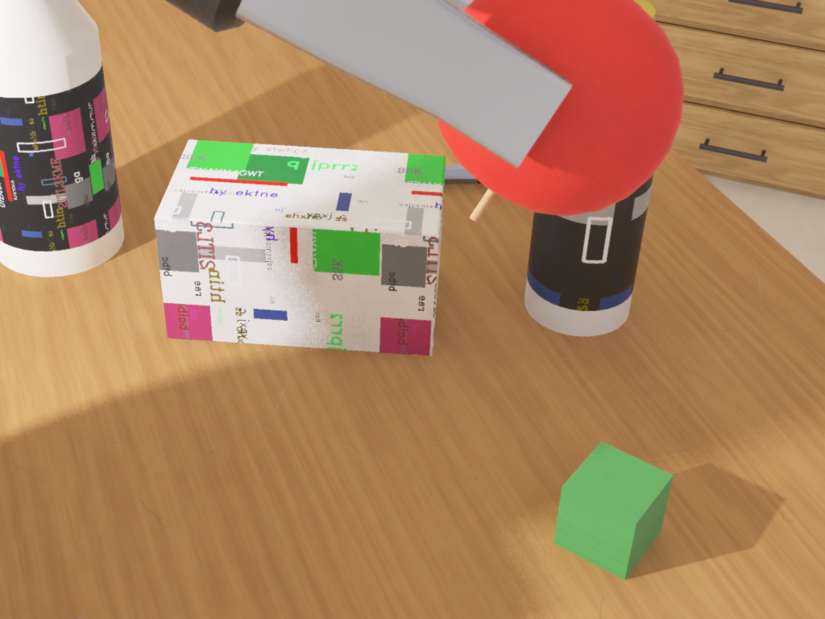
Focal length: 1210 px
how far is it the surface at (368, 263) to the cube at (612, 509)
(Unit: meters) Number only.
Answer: 0.157
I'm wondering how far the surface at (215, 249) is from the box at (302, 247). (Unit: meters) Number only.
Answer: 0.038
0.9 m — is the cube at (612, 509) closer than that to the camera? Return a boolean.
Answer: true
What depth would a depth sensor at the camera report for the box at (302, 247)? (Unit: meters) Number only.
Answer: 0.526
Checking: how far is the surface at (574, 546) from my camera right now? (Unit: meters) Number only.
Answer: 0.463
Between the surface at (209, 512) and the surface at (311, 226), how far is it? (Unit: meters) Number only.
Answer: 0.128
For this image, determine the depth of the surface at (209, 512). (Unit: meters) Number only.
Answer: 0.476
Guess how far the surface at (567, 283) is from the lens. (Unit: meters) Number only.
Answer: 0.558
